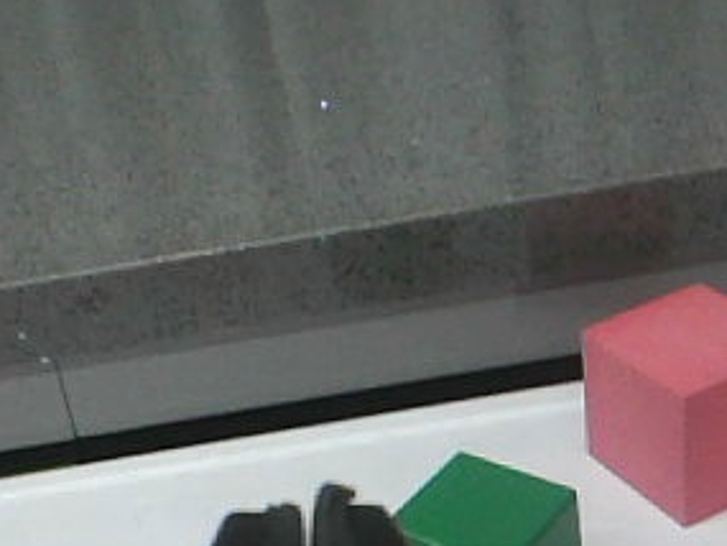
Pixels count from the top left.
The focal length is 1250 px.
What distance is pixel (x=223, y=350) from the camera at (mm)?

Approximately 560mm.

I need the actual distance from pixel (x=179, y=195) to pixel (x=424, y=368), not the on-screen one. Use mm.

Approximately 140mm.

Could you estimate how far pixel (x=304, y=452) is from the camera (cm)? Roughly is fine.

Approximately 56cm.

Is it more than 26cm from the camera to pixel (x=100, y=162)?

Yes.

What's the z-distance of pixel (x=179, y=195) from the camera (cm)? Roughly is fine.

Approximately 58cm.

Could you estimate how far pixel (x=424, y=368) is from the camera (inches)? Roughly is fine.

Approximately 23in.

